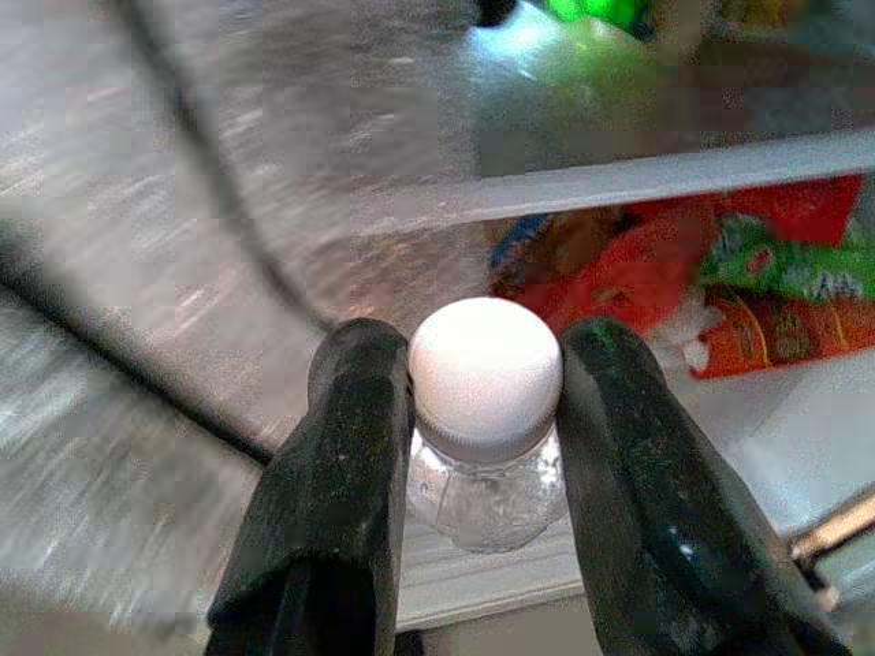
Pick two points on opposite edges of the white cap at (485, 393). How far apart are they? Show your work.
Actual span ≈ 2.7 cm
Edges: (485, 298), (485, 462)
Apparent span = 462 − 298 = 164 px
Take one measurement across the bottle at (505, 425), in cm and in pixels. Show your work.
Actual span ≈ 2.2 cm
Edges: (417, 425), (554, 425)
Apparent span = 554 − 417 = 137 px
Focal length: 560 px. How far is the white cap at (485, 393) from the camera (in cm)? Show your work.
Distance from the camera = focal length × actual span ÷ apparent span = 560 × 2.7 ÷ 164 = 9.2 cm
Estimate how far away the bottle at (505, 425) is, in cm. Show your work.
Distance from the camera = focal length × actual span ÷ apparent span = 560 × 2.2 ÷ 137 = 9.0 cm
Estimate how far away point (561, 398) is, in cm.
9.2
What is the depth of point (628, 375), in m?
0.077
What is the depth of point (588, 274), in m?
0.433
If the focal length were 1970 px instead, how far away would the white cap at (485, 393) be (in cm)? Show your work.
Distance from the camera = focal length × actual span ÷ apparent span = 1970 × 2.7 ÷ 164 = 32.4 cm
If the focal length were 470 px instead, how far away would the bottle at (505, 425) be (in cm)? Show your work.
Distance from the camera = focal length × actual span ÷ apparent span = 470 × 2.2 ÷ 137 = 7.5 cm
